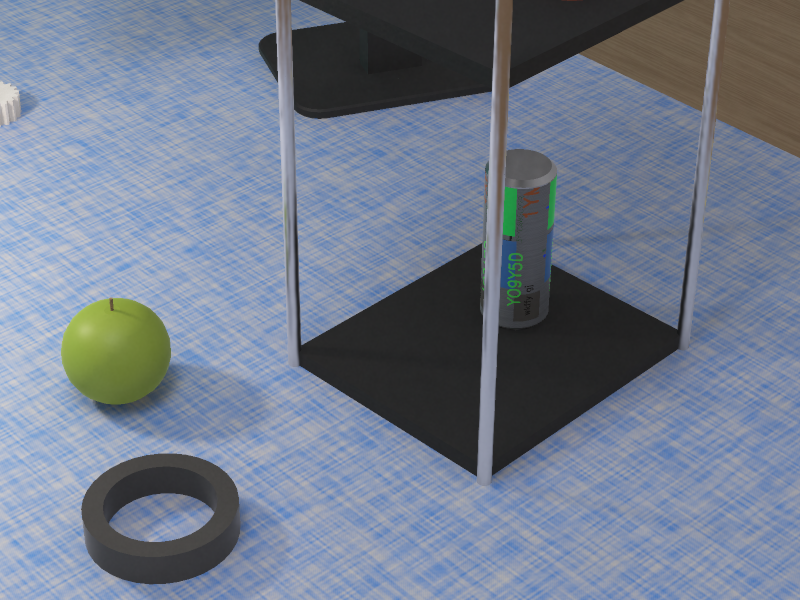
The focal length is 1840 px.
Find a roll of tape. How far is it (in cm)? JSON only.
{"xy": [164, 554], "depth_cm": 118.4}
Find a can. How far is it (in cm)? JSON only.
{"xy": [524, 239], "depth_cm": 135.7}
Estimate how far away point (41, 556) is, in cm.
121.7
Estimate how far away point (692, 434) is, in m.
1.326
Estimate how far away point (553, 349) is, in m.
1.388
